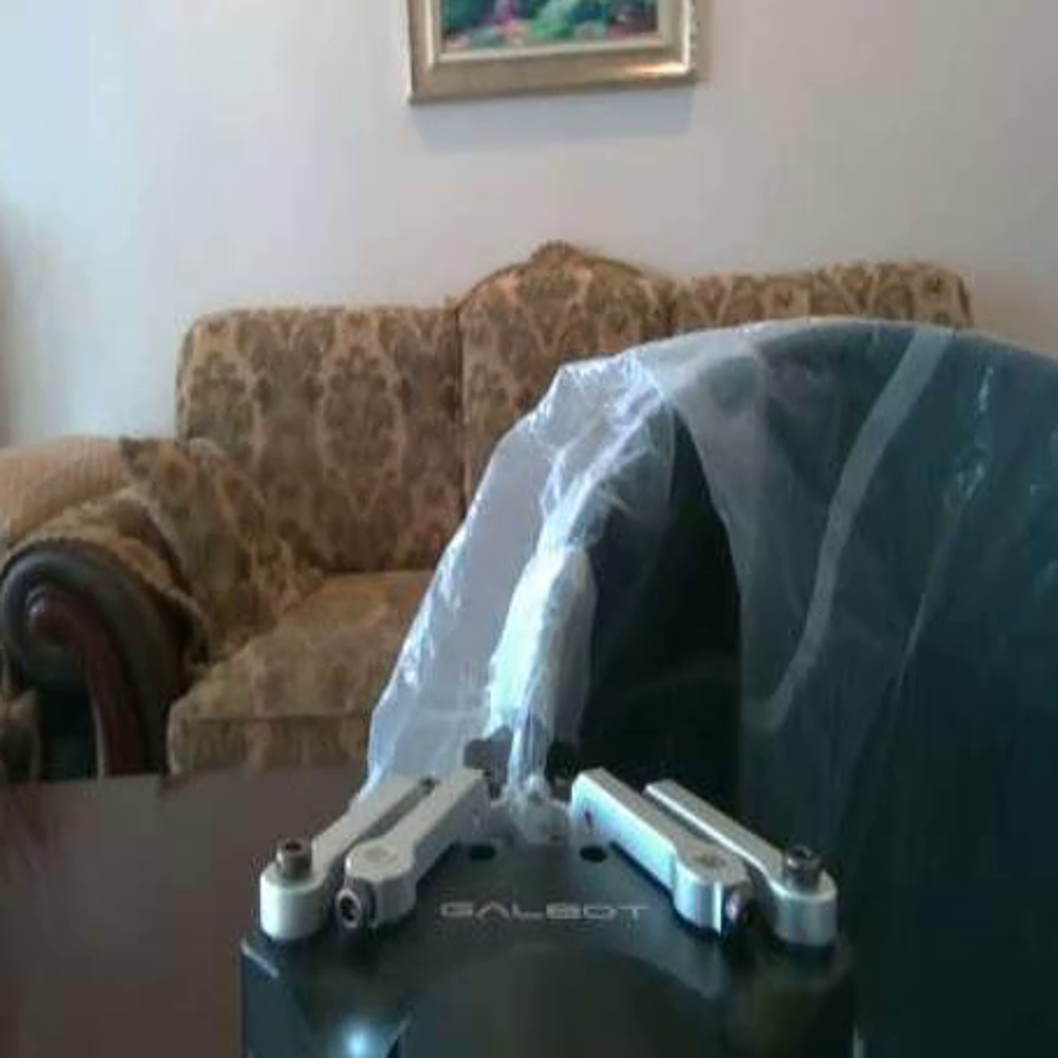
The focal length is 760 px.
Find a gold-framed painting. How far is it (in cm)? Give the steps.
Location: (510, 17)
Opposite edges: (410, 22), (694, 22)
Span in pixels = 694 - 410 = 284 px
True span ≈ 78.9 cm
Distance from the camera = focal length * true span / span in pixels = 760 * 78.9 / 284 = 211.1 cm
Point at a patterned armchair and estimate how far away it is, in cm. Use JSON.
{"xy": [231, 598], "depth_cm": 154.4}
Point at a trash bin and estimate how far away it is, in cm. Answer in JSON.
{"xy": [861, 580], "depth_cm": 25.3}
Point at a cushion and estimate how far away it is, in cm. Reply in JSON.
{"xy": [289, 703], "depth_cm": 137.1}
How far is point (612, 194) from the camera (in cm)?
217.8
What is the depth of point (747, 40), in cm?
211.7
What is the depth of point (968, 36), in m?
2.097
